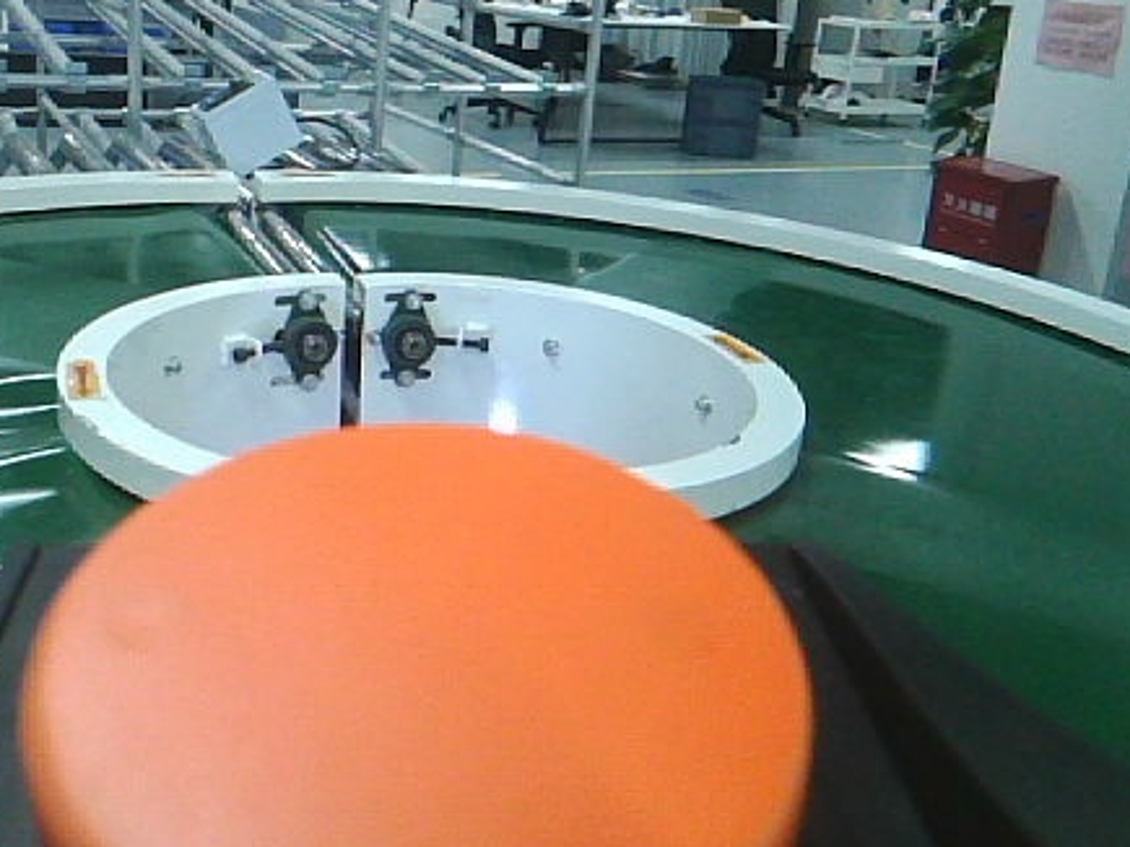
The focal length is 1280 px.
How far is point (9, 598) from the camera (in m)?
0.11
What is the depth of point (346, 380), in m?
1.35
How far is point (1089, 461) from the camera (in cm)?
110.3
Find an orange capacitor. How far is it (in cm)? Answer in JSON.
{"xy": [419, 674], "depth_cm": 8.0}
